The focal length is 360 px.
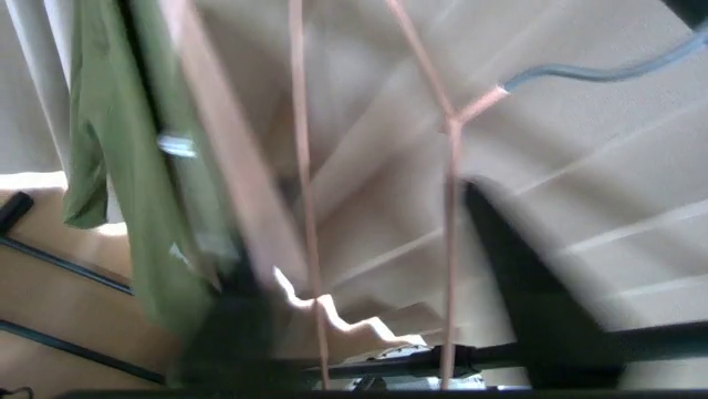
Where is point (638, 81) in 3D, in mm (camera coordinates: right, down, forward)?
(267, -109, 333)

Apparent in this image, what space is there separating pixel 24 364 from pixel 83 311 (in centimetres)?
13.4

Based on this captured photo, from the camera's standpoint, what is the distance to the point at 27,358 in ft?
2.508

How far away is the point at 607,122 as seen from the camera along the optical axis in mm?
382

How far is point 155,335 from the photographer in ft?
2.908

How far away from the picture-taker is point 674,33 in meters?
0.289

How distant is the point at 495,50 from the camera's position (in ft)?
1.152

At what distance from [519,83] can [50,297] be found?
1035 millimetres

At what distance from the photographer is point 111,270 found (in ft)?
2.899

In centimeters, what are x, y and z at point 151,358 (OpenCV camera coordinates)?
(-49.1, 38.9, 86.5)

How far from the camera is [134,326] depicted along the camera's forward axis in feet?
2.840

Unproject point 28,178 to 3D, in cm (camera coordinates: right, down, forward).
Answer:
(-77.4, -4.6, 84.4)

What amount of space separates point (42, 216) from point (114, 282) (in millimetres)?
232

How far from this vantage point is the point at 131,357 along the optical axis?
0.844m

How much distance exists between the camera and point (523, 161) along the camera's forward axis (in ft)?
1.506
